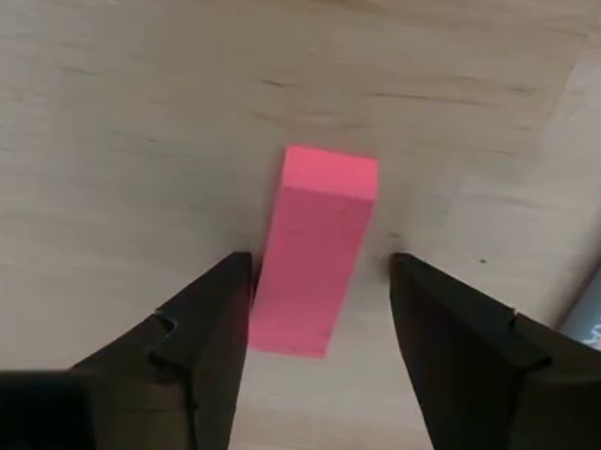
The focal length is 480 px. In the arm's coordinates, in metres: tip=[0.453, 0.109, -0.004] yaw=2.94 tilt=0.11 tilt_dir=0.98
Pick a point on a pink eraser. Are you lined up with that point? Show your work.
Pink eraser: pixel (316, 249)
Going straight down, the gripper lands at: (324, 271)
Gap right in the picture ≈ -0.002 m
Gap up in the picture ≈ 0.012 m
Picture right, in the arm's axes = (cos(yaw), sin(yaw)) = (cos(2.94), sin(2.94)) = (-0.980, 0.200)
Picture up, in the arm's axes = (-sin(yaw), cos(yaw)) = (-0.200, -0.980)
Move = gap right · picture right + gap up · picture up = -0.002 · (-0.980, 0.200) + 0.012 · (-0.200, -0.980) = (0.000, -0.012) m
New position = tip + move = (0.453, 0.109) + (0.000, -0.012) = (0.453, 0.097) m
Length of the move = √(0.000² + (-0.012)²) = 0.012 m
Lined up (within 0.02 m)? 0.012 < 0.02, so yes
